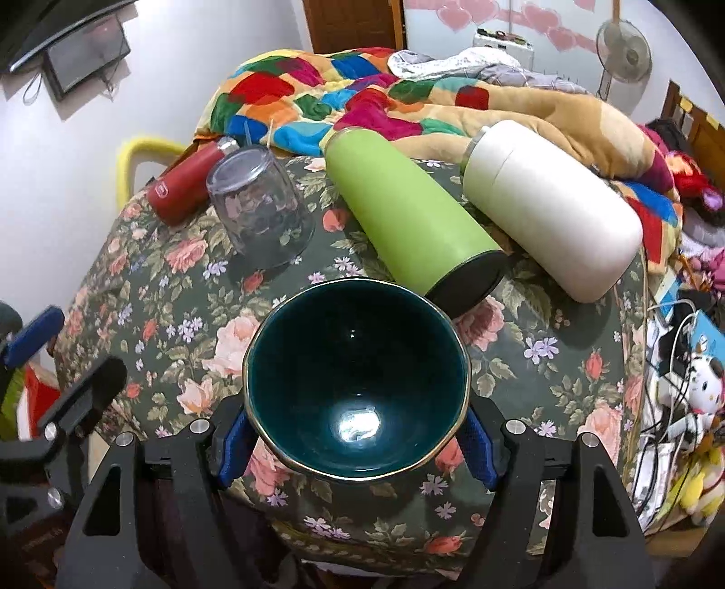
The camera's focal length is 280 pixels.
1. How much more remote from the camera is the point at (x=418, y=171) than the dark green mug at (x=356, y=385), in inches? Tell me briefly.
About 1.8 in further away.
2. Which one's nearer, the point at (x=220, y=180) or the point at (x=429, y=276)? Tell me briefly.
The point at (x=429, y=276) is nearer.
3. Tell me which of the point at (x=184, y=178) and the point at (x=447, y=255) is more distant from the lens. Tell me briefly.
The point at (x=184, y=178) lies farther out.
